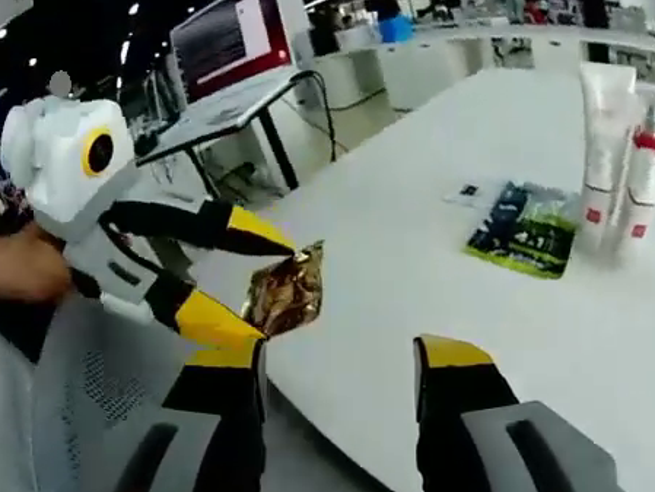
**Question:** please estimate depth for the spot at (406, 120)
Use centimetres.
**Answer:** About 68.8 centimetres

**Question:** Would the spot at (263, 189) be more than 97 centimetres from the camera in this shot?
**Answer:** Yes

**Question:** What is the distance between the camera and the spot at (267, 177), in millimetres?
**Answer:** About 2104 millimetres

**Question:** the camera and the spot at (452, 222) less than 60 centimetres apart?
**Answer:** Yes

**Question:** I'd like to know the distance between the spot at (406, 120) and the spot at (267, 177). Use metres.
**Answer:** About 1.554 metres

